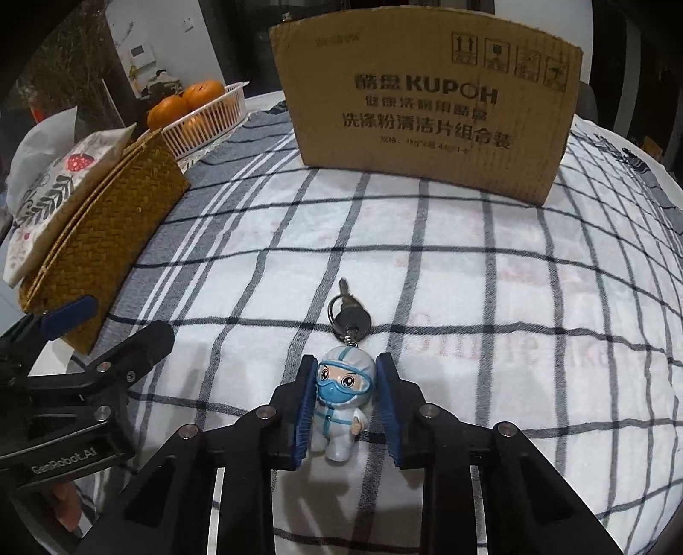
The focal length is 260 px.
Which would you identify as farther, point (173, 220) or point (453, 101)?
point (173, 220)

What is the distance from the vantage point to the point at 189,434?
0.06 metres

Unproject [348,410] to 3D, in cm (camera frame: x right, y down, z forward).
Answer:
(0.2, 4.8, 10.2)

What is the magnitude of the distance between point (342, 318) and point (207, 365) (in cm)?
9.0

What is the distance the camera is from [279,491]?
0.10 meters

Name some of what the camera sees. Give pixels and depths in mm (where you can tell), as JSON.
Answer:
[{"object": "cardboard box", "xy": [427, 98], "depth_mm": 142}, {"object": "woven basket", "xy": [103, 231]}, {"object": "small white medic figurine", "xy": [342, 401], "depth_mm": 100}, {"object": "black-headed key", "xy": [352, 318], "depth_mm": 141}]

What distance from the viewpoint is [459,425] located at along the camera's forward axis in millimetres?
68

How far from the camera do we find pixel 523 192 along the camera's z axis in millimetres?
170

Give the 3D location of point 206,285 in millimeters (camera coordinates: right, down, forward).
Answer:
(-105, -7, 179)

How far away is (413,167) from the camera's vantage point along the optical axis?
199 millimetres

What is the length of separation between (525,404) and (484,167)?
0.17 m

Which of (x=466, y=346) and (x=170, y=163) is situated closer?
(x=466, y=346)

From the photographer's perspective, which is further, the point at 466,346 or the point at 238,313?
the point at 238,313

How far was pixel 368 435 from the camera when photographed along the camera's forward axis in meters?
0.11

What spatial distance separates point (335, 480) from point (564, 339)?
150 millimetres

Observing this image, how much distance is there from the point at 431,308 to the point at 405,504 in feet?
0.34

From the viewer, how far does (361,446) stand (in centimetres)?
10.9

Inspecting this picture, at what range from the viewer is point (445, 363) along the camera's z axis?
0.12 metres
